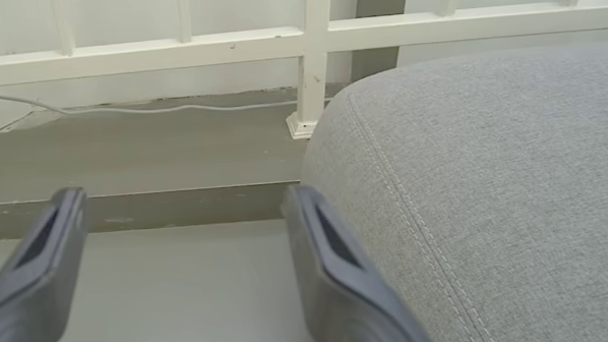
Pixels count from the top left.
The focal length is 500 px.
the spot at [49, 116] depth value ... 954 mm
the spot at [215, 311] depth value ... 666 mm
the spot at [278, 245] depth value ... 773 mm
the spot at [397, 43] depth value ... 853 mm
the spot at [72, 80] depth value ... 968 mm
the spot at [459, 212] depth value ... 342 mm
